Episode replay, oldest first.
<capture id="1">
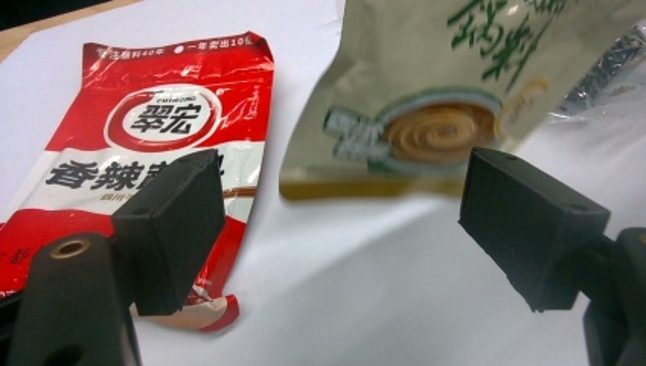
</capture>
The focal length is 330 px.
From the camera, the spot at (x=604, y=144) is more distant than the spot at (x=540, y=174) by 14 centimeters.
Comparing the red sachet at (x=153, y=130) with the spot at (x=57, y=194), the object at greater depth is the red sachet at (x=153, y=130).
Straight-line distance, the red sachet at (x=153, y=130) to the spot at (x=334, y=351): 18 centimeters.
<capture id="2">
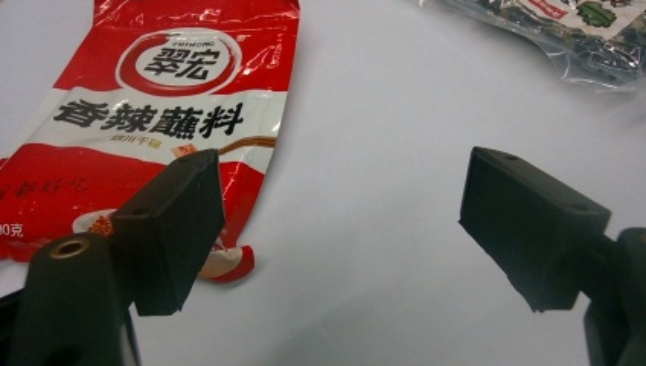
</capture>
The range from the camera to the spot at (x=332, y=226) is 16 centimeters.
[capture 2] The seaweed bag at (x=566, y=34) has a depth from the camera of 22 centimeters.
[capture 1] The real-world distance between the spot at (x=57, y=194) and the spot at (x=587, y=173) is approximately 32 centimeters.
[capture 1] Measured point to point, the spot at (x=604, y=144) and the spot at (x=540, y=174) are 19 centimeters apart.
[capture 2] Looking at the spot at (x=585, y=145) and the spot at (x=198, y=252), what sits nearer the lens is the spot at (x=198, y=252).
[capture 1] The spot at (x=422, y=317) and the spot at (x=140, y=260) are 13 centimeters apart.
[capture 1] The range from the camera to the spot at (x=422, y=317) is 16 centimeters.
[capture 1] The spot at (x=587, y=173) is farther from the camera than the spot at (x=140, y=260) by 13 centimeters.
